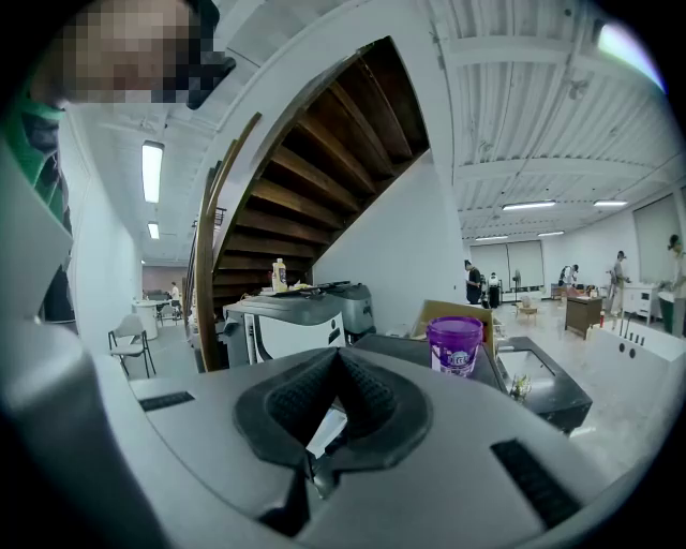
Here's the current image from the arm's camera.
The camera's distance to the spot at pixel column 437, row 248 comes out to 1.50 m.
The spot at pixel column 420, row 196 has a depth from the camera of 1.56 m.
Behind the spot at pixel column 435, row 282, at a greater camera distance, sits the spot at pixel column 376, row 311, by 0.28 m.
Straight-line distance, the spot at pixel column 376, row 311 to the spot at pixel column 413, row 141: 1.95 m.
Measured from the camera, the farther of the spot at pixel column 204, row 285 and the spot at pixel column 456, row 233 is the spot at pixel column 456, row 233.
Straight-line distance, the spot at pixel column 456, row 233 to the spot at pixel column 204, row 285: 2.84 m.
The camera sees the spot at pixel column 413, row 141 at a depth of 1.39 m.
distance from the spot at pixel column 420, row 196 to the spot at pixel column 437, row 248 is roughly 0.59 m
